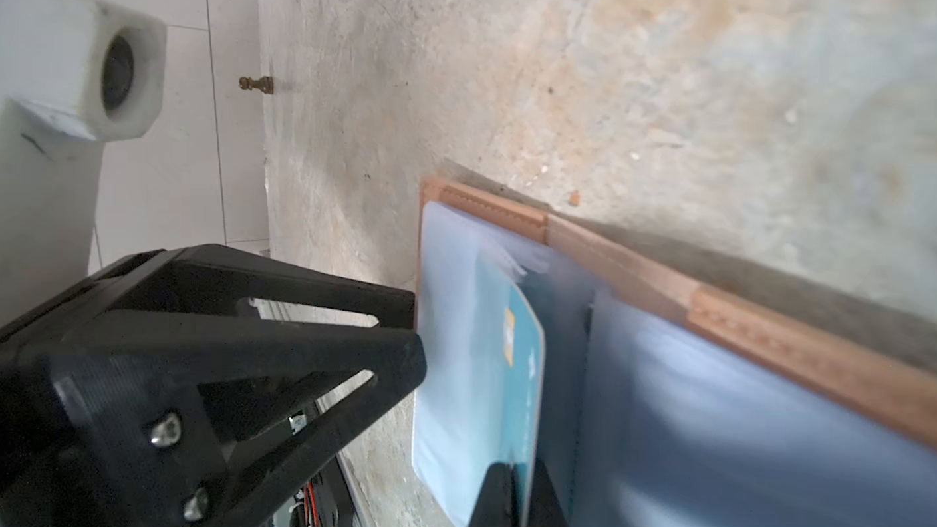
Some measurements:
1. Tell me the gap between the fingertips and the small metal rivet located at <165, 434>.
about 3.1 in
